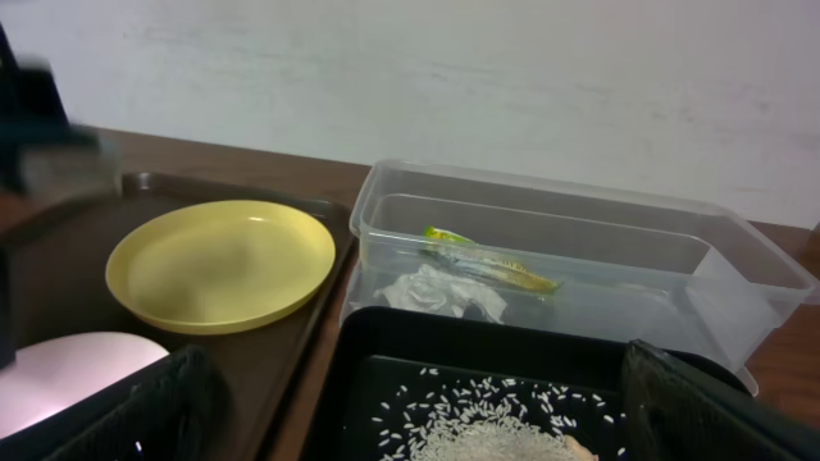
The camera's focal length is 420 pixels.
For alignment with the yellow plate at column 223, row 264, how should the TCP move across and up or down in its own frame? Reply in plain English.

Go 16.8cm left and 11.5cm down.

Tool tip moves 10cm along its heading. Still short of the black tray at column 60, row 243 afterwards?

Yes

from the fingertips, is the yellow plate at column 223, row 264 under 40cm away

Yes

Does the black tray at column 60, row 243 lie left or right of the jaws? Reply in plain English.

For the black tray at column 60, row 243, it's left.

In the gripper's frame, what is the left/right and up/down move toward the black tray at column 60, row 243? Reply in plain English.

It's 32.3cm left and 10.1cm down in the gripper's frame.

